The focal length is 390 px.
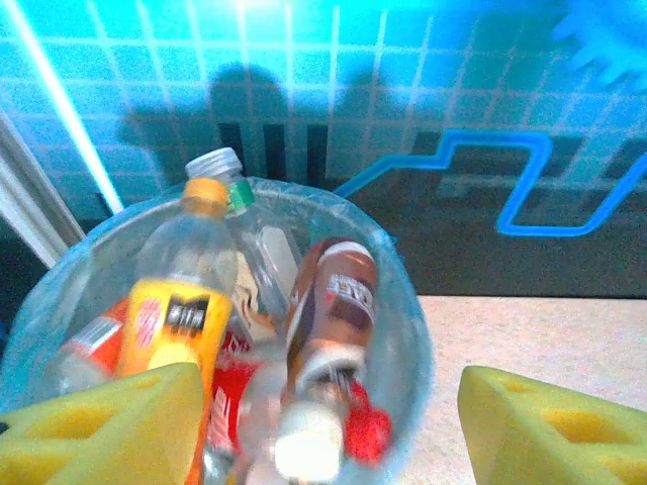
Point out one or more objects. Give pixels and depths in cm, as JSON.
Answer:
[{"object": "tiled back wall", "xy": [304, 30], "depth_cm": 31.4}]

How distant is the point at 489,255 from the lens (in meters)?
0.54

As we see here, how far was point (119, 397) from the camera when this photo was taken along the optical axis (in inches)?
2.86

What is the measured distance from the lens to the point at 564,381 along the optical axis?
530mm

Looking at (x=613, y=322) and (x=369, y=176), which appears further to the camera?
(x=613, y=322)

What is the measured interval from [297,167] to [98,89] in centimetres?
19.7

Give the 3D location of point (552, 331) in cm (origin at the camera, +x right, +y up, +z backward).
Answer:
(33.9, -13.3, -57.7)

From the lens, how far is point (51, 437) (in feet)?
0.21

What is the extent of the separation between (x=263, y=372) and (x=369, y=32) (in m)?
0.27

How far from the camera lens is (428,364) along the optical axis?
242 mm

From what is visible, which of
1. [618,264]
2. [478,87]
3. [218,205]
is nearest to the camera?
[218,205]

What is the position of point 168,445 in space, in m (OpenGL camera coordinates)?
(-0.030, -0.040, -0.076)

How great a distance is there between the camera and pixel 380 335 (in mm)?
283

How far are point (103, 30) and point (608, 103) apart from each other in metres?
0.45

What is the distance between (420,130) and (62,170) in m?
0.38

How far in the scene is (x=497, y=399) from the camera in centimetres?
7.4

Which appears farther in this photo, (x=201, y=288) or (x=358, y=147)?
(x=358, y=147)

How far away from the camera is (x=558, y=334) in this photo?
574 millimetres
